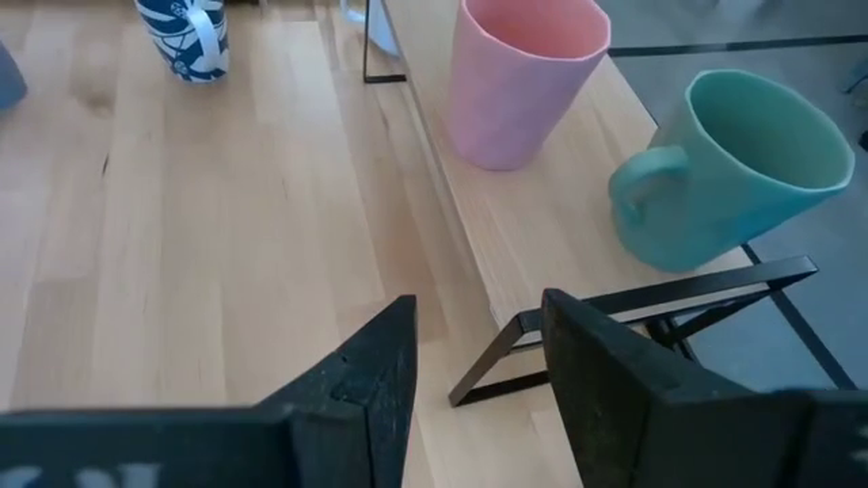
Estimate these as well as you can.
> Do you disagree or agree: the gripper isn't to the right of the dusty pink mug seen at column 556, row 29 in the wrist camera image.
Agree.
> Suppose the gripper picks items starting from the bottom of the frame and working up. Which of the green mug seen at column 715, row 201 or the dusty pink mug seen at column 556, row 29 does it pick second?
The dusty pink mug.
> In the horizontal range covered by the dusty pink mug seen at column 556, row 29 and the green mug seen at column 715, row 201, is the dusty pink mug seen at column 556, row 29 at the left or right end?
Left.
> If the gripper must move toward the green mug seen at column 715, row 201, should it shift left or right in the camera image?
Right.
